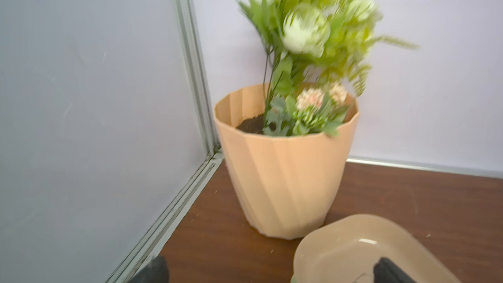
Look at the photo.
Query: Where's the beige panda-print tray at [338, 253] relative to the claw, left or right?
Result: Looks like right.
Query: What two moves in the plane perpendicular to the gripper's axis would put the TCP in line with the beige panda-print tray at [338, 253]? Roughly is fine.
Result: Move the gripper 8 centimeters to the right and 14 centimeters down.
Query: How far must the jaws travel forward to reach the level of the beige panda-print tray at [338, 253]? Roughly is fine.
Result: It's 11 centimeters.
